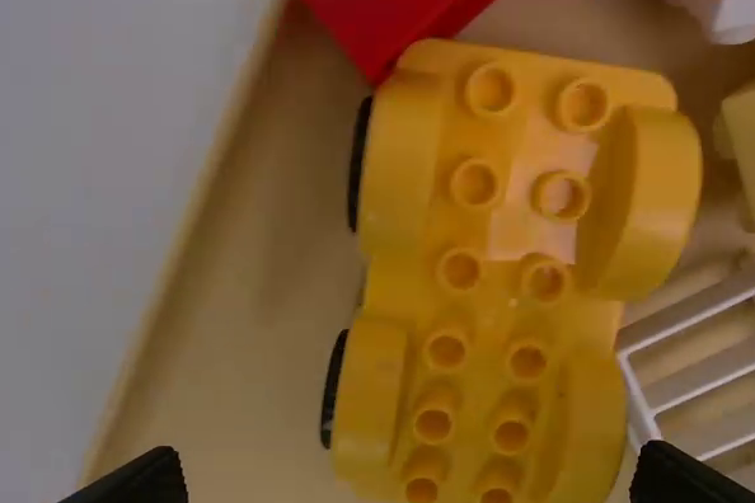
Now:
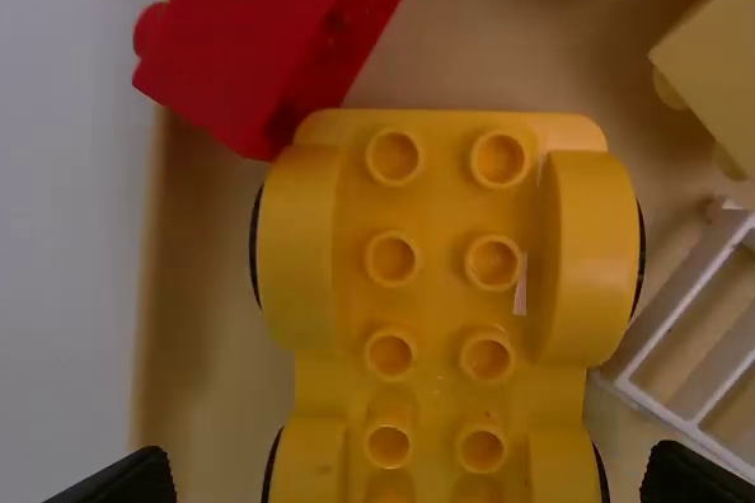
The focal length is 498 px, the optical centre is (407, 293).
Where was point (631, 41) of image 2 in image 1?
[702, 84]
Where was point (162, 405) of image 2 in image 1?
[185, 273]
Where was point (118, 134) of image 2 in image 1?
[221, 5]
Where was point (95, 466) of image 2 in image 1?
[100, 311]
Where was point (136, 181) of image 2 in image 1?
[225, 56]
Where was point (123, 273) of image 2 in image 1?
[184, 140]
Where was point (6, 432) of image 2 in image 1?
[20, 255]
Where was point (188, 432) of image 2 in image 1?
[201, 304]
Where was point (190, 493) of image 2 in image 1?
[184, 360]
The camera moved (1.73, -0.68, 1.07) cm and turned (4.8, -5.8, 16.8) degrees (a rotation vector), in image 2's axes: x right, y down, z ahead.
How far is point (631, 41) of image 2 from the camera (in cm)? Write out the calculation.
In image 1: (702, 84)
Lens distortion: small
Without the rotation = (702, 84) rotated by (-4.8, 5.8, -16.8) degrees = (690, 36)
Parallax in x = 690 - 631 = 59 px
Pixels from centre = 690 - 407 = 283 px
Depth = (focal length * move right - pixels from centre * move ahead) / parallax = (498 * 1.73 - 283 * 1.07) / 59 = (861.54 - 302.81) / 59 = 558.73 / 59 = 9.5 cm
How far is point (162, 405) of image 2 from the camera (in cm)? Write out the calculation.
In image 1: (185, 273)
Lens distortion: small
Without the rotation = (185, 273) rotated by (-4.8, 5.8, -16.8) degrees = (251, 370)
Parallax in x = 251 - 162 = 89 px
Pixels from centre = 251 - 407 = -156 px
Depth = (focal length * move right - pixels from centre * move ahead) / parallax = (498 * 1.73 - (-156) * 1.07) / 89 = (861.54 - (-166.92)) / 89 = 1028.46 / 89 = 11.6 cm
